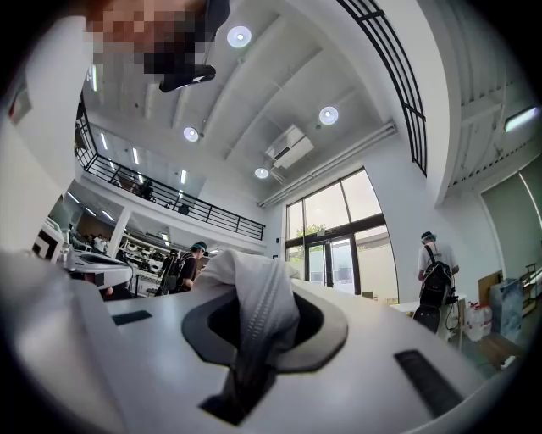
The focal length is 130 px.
I want to know how far the point at 261,245 is from the camera. Answer in a sentence.
=> Its depth is about 5.80 meters.
Calculate the distance from the point at 329,233 to the point at 233,239. Answer in a sentence.
=> The distance is about 3.69 meters.
Estimate how far from the lens the point at 233,239 is. Answer in a sentence.
=> Its depth is about 5.10 meters.
